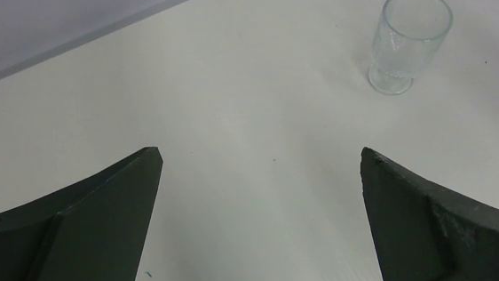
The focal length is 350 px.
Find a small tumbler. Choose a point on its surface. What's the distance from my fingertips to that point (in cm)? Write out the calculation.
Where the fingertips would meet: pixel (257, 159), depth ≈ 14.9 cm
Small tumbler: pixel (416, 20), depth ≈ 37.8 cm
Forward = object depth − fingertip depth = 37.8 − 14.9 = 22.9 cm
Right of the fingertips ≈ 17.7 cm
Down from the fingertips ≈ -12.3 cm
Straight-line distance = √(forward² + right² + down²) = √(22.9² + 17.7² + (-12.3)²) = 31.4 cm
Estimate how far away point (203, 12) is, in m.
0.53
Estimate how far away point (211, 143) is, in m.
0.42
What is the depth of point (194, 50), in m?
0.49
